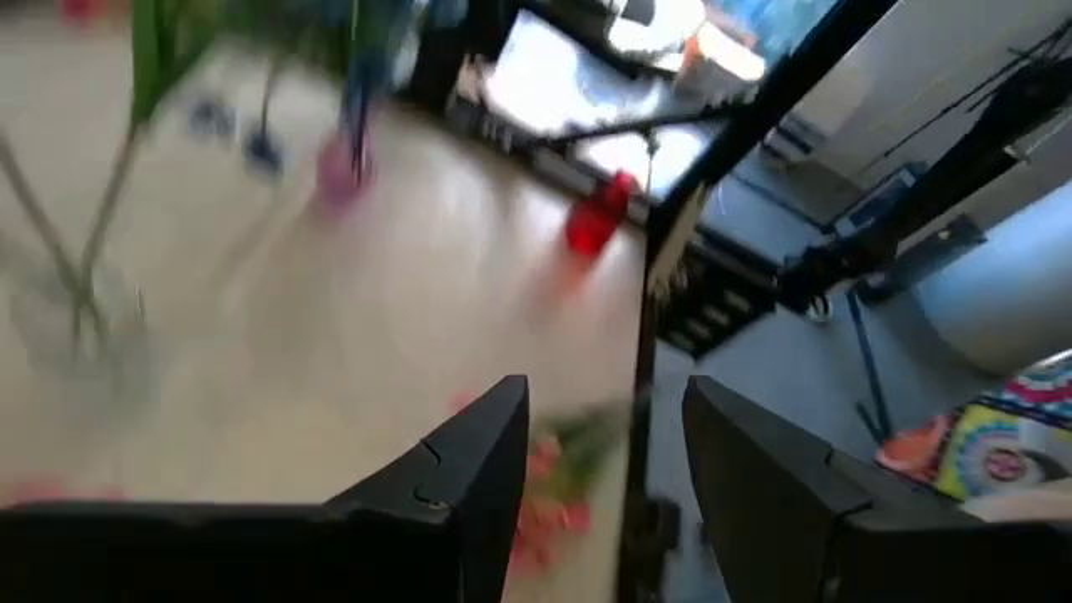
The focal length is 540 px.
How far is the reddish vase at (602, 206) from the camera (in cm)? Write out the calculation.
Physical span: about 11.4 cm
Endpoints: (574, 248), (625, 173)
Apparent span = sqrt((625 - 574)^2 + (248 - 173)^2) = 91 px
Distance from the camera = focal length * physical span / apparent span = 540 * 11.4 / 91 = 67.6 cm
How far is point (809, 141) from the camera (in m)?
2.740
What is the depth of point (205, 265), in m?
0.461
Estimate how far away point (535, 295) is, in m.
0.616
